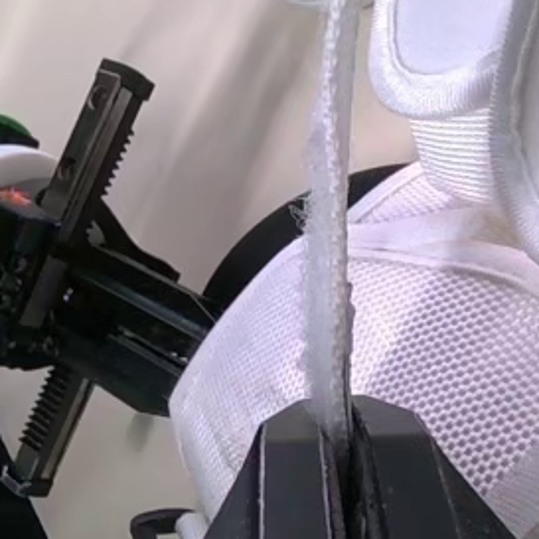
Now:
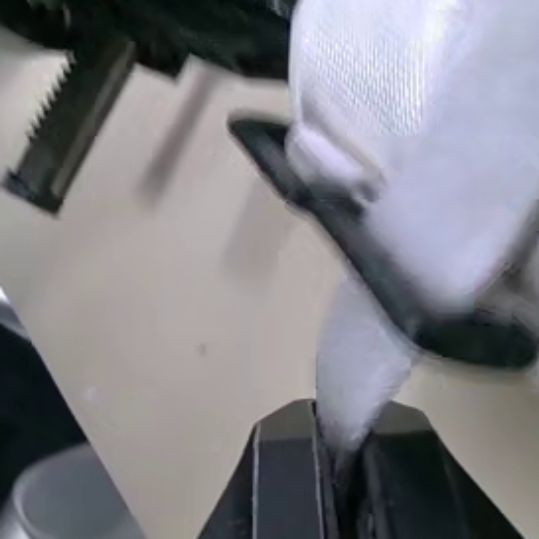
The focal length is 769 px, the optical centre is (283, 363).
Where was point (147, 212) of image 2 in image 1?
[133, 457]
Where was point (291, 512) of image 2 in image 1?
on the gripper
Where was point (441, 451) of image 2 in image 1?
on the gripper
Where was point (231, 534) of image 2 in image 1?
on the gripper
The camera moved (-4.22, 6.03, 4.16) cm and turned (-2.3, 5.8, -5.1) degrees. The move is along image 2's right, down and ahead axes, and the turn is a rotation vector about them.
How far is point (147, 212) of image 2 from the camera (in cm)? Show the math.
Same point in image 1: (133, 457)
Lens distortion: small
Without the rotation = (133, 457) rotated by (2.3, -5.8, 5.1) degrees = (44, 410)
Parallax in y = 410 - 212 = 198 px
Pixels from centre = 410 - 363 = 47 px
Depth = (focal length * move down - pixels from centre * move ahead) / parallax = (769 * 6.03 - 47 * 4.16) / 198 = (4637.07 - 195.52) / 198 = 4441.55 / 198 = 22.4 cm
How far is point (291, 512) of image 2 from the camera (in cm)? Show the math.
Same point in image 1: it moves with the camera, so can't triangulate
Estimated depth ≈ 7.1 cm
